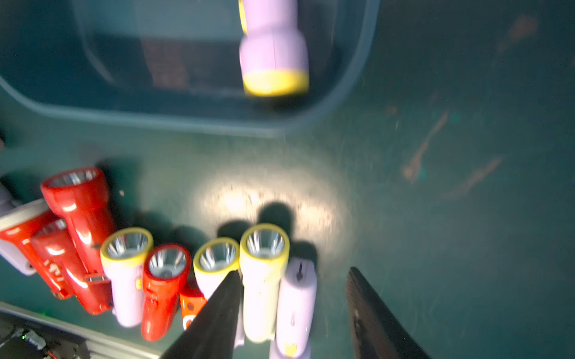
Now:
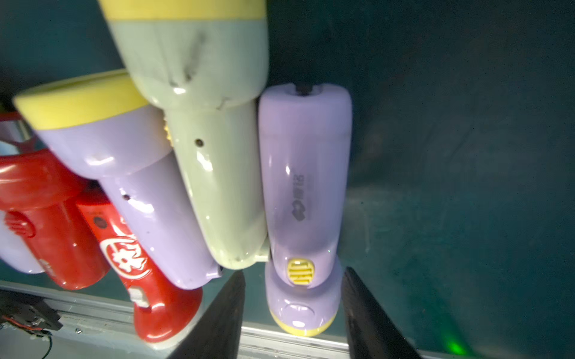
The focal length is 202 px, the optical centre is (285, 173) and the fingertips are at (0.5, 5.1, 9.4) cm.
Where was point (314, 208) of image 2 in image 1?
[298, 323]
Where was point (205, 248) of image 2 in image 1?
[240, 327]
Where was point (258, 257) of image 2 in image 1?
[268, 337]
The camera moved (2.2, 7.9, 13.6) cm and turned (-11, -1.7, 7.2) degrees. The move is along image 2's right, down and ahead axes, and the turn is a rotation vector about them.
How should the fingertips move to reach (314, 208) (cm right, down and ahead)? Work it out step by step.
In image 1: (298, 323)
Lens distortion: small, but non-square pixels can throw off triangulation
Depth by eye ≈ 7.7 cm
Right of the camera = (x - centre x) × depth / focal length = (314 - 285) × 7.7 / 202 = 1.1 cm
Down from the camera = (y - centre y) × depth / focal length = (208 - 173) × 7.7 / 202 = 1.3 cm
Offset = (right, down, depth) - fingertips = (1.1, 1.3, 7.7) - (0.5, 5.1, 9.4) = (0.6, -3.8, -1.7) cm
Between the fingers? no
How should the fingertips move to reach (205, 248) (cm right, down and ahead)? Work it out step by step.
In image 1: (240, 327)
Lens distortion: small
Corrected for the turn = (240, 327) rotated by (11, 1.7, -7.2) degrees = (266, 276)
Parallax in x = 266 - 205 = 61 px
Pixels from centre = 266 - 285 = -19 px
Depth = (focal length × move right - pixels from centre × move ahead) / parallax = (202 × 2.2 - (-19) × 13.6) / 61 = (444.4 - (-258.4)) / 61 = 702.8 / 61 = 11.5 cm
Right of the camera ≈ -4.6 cm
Down from the camera ≈ 4.0 cm
Offset = (right, down, depth) - fingertips = (-4.6, 4.0, 11.5) - (0.5, 5.1, 9.4) = (-5.1, -1.1, 2.1) cm
Between the fingers? no
